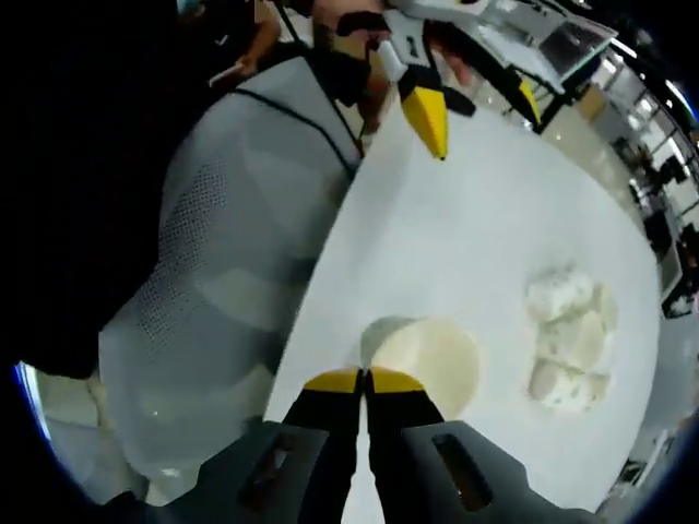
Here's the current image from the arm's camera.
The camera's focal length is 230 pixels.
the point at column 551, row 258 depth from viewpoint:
280mm
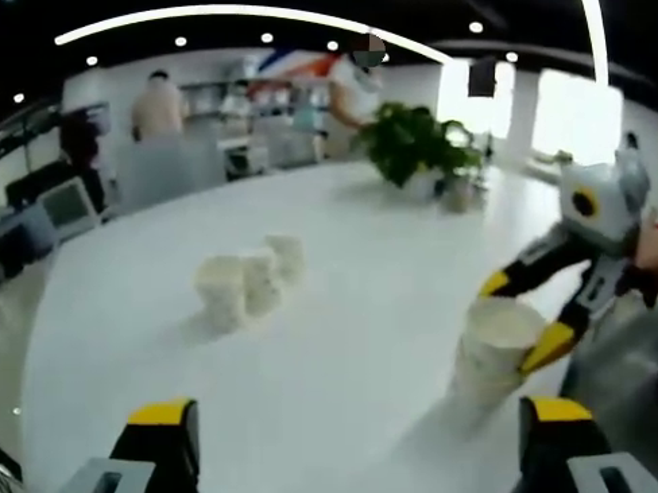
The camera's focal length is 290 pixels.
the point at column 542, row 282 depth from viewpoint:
217mm
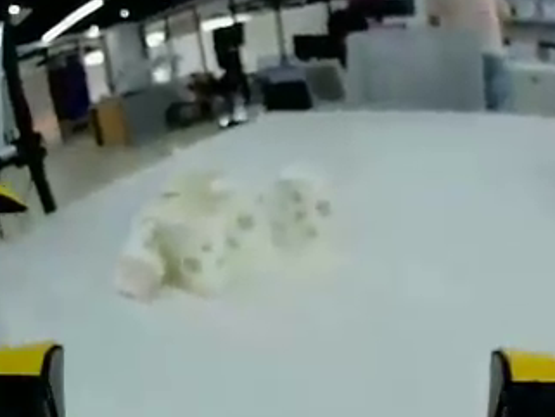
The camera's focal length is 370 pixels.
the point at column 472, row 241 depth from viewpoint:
361mm
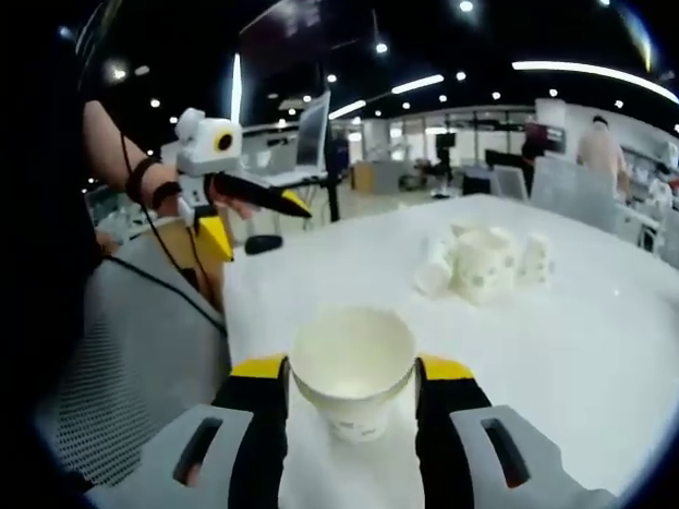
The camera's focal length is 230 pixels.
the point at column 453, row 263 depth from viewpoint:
299mm
